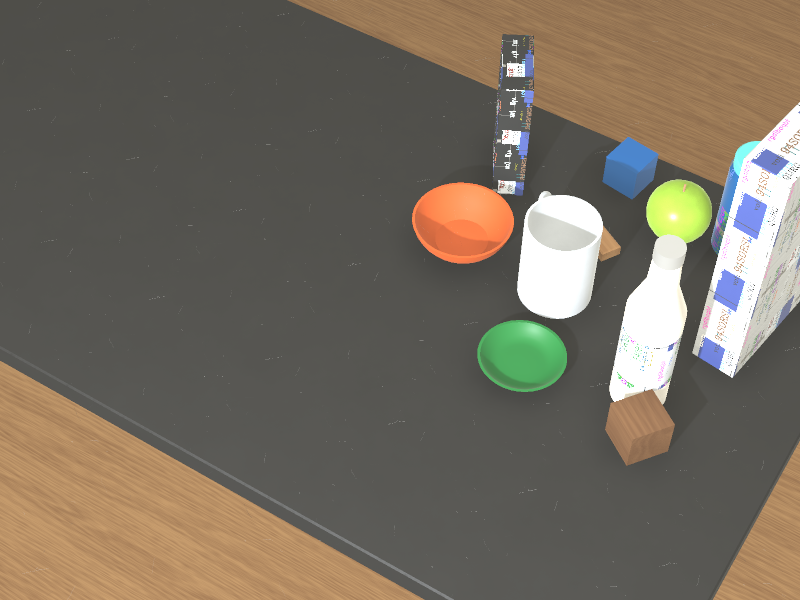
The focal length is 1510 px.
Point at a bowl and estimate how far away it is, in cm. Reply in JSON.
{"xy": [462, 222], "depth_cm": 173.8}
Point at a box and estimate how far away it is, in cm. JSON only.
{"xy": [513, 113], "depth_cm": 166.9}
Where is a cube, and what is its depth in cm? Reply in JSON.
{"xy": [630, 167], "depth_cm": 174.2}
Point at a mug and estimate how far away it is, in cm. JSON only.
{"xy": [556, 271], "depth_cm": 159.4}
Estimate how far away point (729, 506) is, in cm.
150.7
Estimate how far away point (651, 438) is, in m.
1.513
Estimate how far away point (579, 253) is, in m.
1.575
